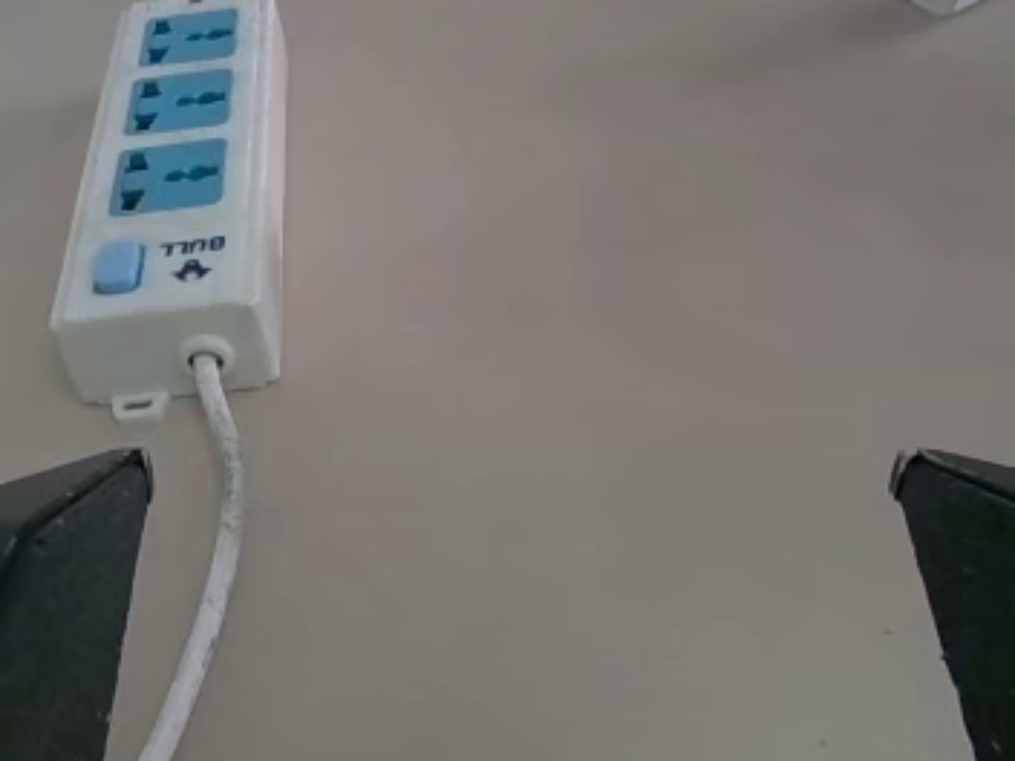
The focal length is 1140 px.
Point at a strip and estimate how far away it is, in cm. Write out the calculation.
Pixel: (180, 188)
Edge pixels: (79, 200), (280, 205)
Span in pixels = sqrt((280 - 79)^2 + (205 - 200)^2) = 201 px
Physical span ≈ 5.7 cm
Depth = focal length * physical span / span in pixels = 1140 * 5.7 / 201 = 32.3 cm
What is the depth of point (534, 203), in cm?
35.6
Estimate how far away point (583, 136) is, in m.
0.377
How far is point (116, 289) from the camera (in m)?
0.296
